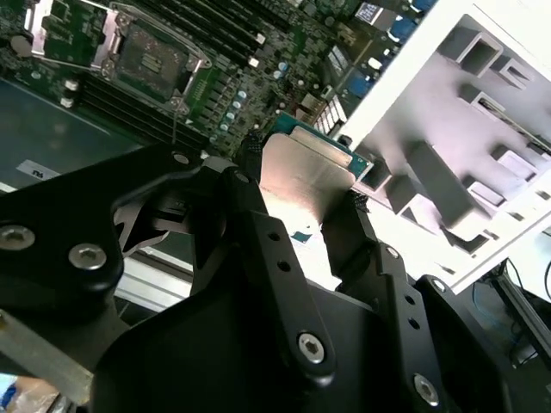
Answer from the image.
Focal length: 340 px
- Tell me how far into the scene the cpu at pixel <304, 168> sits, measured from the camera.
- 14.4 centimetres.
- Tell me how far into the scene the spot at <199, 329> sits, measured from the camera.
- 6.4 centimetres.
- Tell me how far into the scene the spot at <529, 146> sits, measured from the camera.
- 38.6 centimetres.
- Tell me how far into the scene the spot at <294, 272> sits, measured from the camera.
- 7.8 centimetres.
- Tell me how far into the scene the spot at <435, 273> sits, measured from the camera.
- 51.5 centimetres.
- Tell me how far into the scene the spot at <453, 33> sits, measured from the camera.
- 32.4 centimetres.
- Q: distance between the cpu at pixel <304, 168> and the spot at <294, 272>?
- 7.3 centimetres.
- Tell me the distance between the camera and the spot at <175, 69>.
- 33.8 centimetres.
